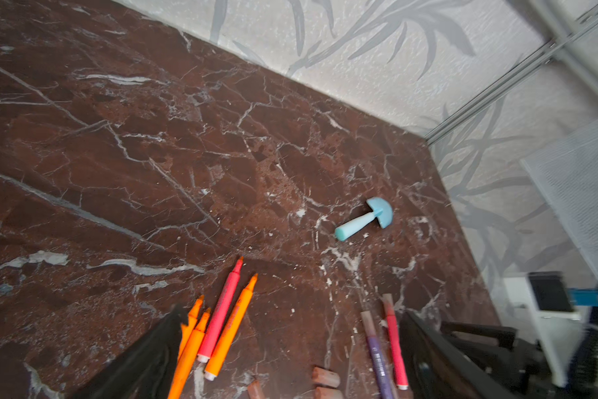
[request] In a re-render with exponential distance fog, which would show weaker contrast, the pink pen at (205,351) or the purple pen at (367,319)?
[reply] The purple pen
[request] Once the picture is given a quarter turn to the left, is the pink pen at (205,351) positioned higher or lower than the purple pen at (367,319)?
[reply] Lower
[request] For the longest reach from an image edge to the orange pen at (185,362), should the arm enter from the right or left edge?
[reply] Right
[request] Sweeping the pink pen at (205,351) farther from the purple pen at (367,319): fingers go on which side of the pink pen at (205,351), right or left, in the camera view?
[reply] Right
